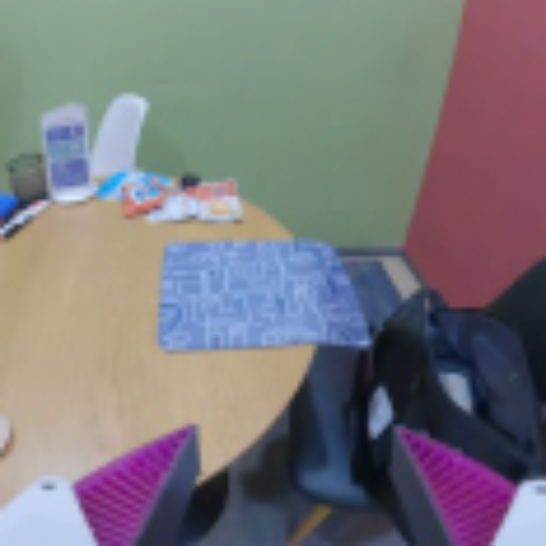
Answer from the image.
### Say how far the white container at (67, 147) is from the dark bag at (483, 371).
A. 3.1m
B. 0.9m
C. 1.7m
B. 0.9m

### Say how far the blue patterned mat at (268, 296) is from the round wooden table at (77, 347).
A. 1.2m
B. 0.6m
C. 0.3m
C. 0.3m

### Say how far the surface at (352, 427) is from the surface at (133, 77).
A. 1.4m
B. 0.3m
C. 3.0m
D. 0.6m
A. 1.4m

